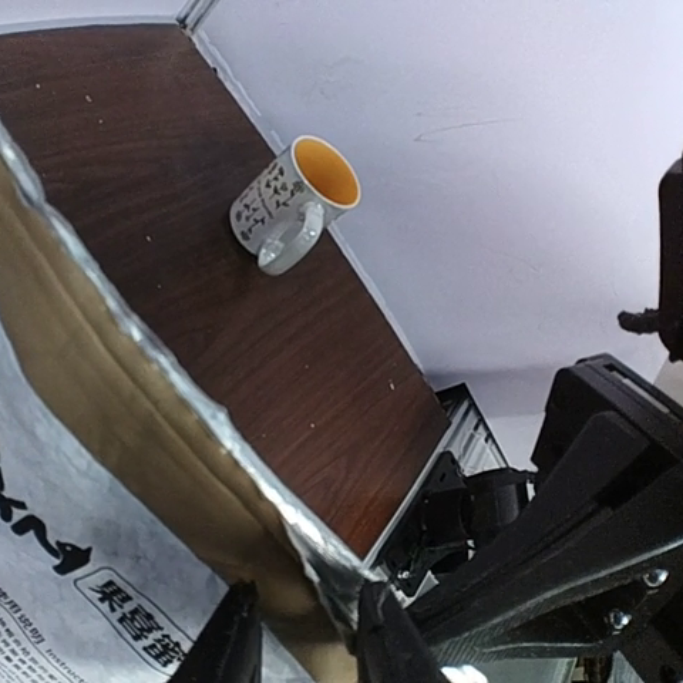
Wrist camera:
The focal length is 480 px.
After a 71 centimetres push forward along its pointing axis, is the end effector still shy of the white mug at (283, 212)?
=> No.
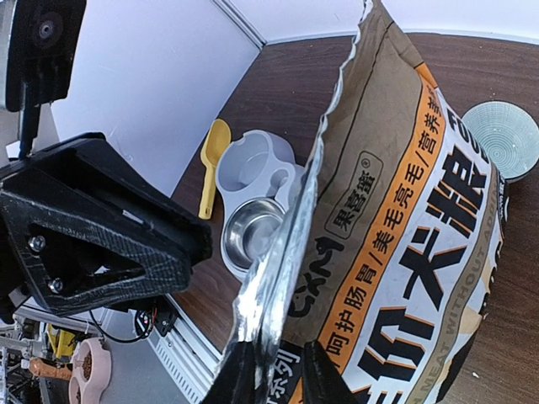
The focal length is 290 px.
After a 17 centimetres push forward along its pointing axis, is the end effector still shy of the small teal bowl at (504, 130)?
=> Yes.
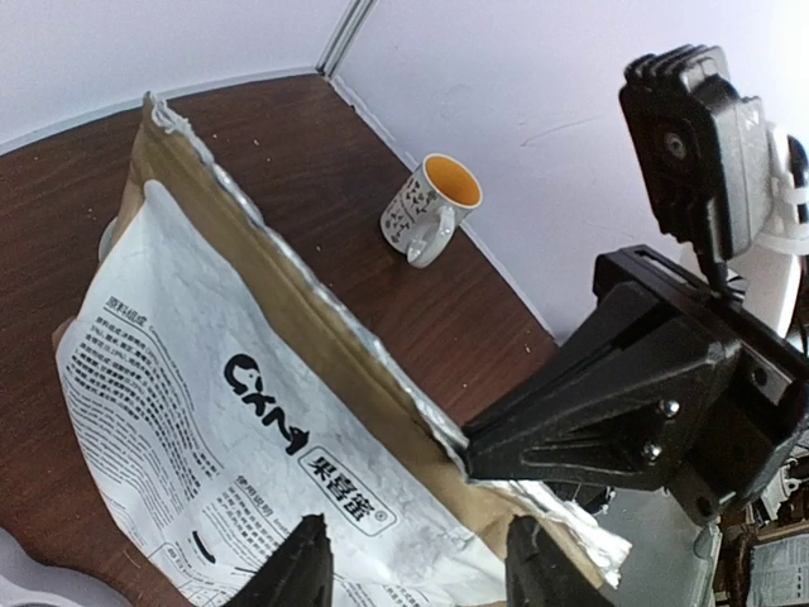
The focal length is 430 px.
After a 30 centimetres push forward along its pointing axis, is the end effector still shy of the white mug at (425, 233)?
=> Yes.
